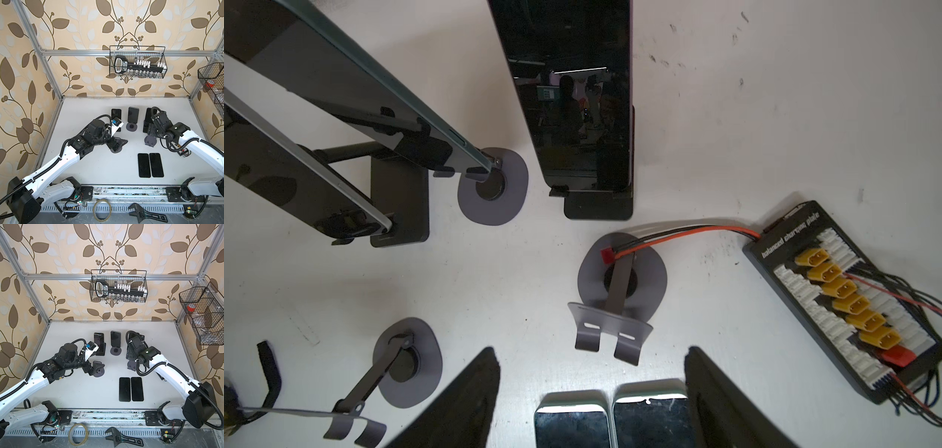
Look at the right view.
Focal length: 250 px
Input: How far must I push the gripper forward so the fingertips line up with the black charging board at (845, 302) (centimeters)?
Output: 8.3 cm
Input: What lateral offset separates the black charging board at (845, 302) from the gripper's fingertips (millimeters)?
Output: 200 mm right
